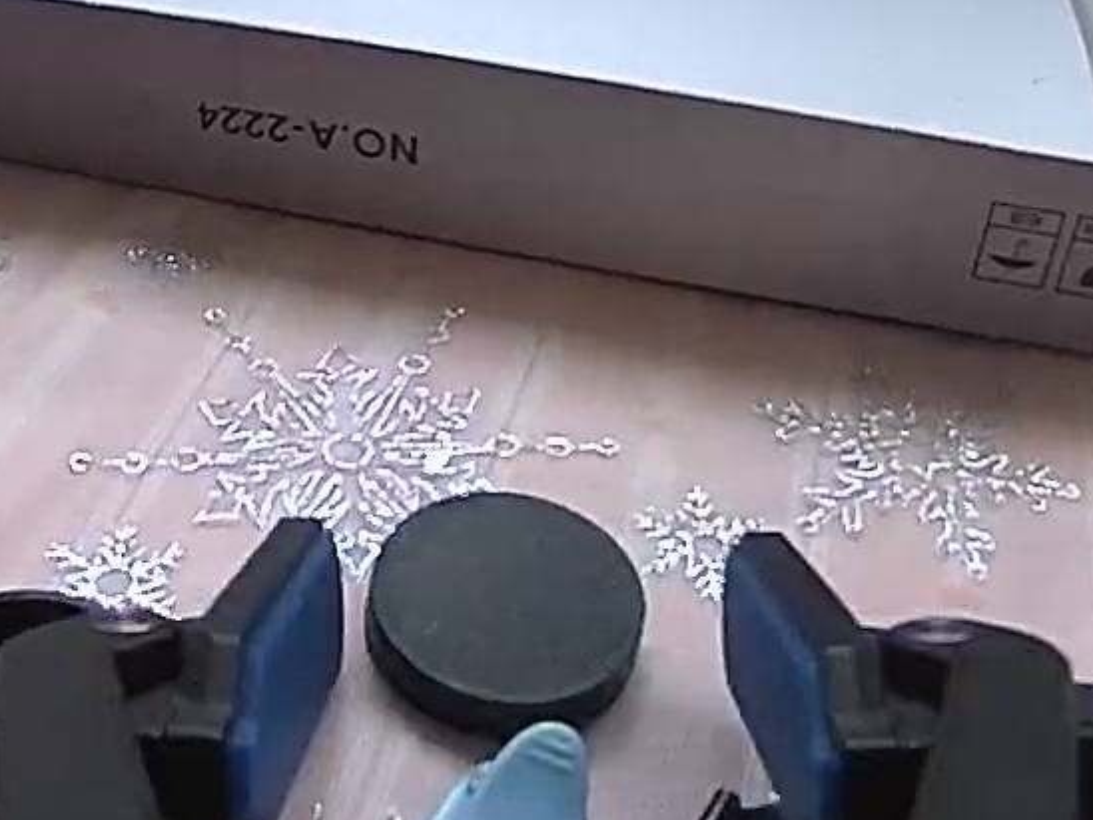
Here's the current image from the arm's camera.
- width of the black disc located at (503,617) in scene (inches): 1.2
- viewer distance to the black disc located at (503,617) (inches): 6.1
